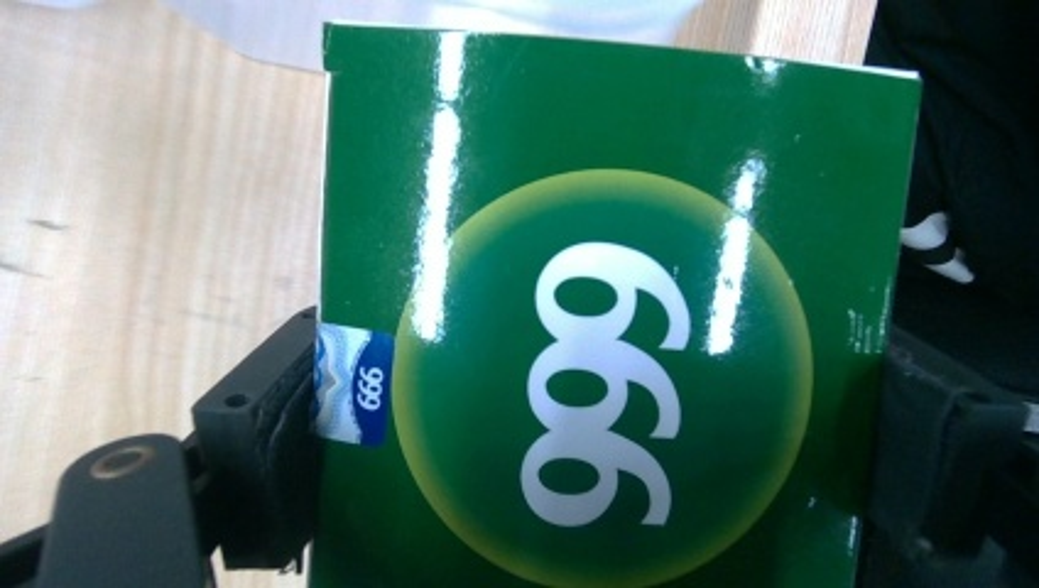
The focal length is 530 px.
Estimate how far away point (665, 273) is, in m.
0.071
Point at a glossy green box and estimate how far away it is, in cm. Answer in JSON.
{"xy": [616, 207], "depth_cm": 7.0}
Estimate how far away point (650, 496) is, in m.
0.073
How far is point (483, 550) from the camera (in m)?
0.074
